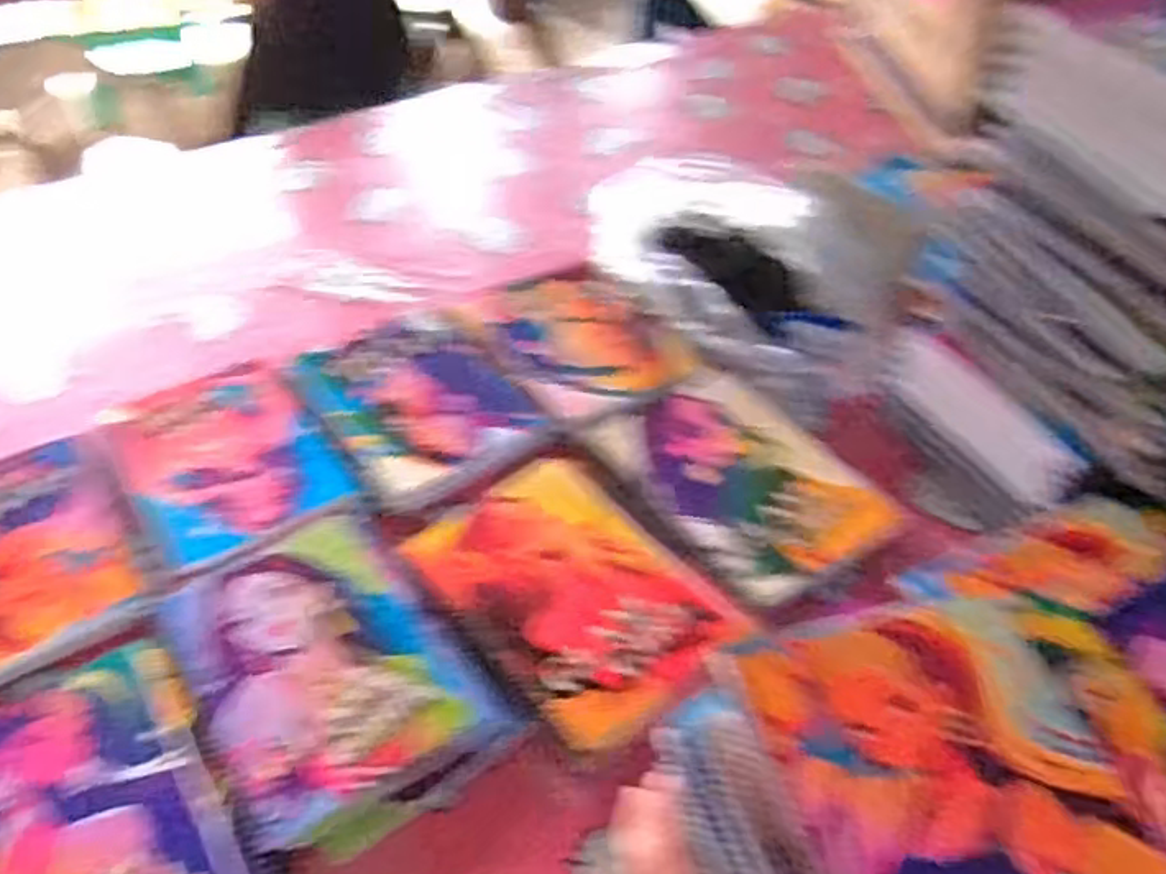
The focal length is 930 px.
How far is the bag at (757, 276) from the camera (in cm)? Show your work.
Edge pixels: (602, 181), (881, 373)
Physical span ≈ 32.9 cm
Span in pixels = √((881 - 602)² + (373 - 181)²) = 339 px
Depth = focal length · physical span / span in pixels = 930 · 32.9 / 339 = 90.3 cm
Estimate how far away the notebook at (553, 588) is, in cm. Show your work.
Edge pixels: (484, 488), (677, 700)
Physical span ≈ 20.5 cm
Span in pixels = √((677 - 484)² + (700 - 488)²) = 287 px
Depth = focal length · physical span / span in pixels = 930 · 20.5 / 287 = 66.4 cm
